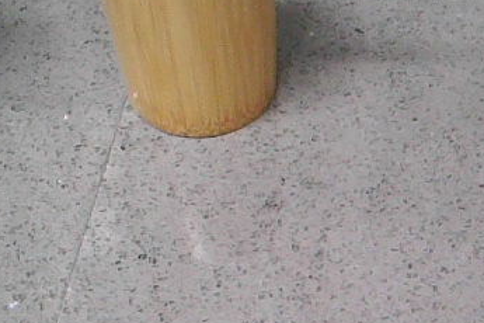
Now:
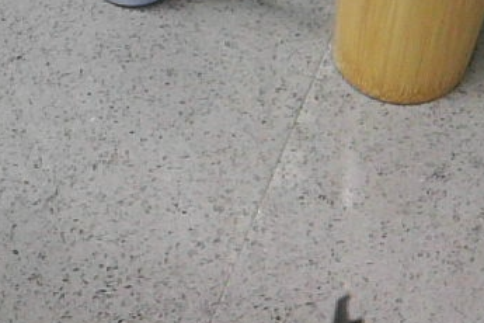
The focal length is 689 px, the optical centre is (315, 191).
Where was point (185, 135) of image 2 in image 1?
out of view
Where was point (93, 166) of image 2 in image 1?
out of view
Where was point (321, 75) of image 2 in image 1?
[126, 122]
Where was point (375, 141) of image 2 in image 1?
[195, 182]
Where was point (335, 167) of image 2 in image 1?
[154, 220]
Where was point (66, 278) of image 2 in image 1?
out of view
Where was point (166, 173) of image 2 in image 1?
out of view
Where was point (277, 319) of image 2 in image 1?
out of view
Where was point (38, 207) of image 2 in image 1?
out of view
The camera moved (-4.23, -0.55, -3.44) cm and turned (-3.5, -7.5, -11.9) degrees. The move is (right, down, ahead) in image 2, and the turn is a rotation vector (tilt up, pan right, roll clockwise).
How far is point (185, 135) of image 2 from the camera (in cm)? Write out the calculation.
In image 1: out of view, so can't triangulate
Estimated depth: about 37.3 cm
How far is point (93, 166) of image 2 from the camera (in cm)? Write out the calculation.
In image 1: out of view, so can't triangulate
Estimated depth: about 35.9 cm
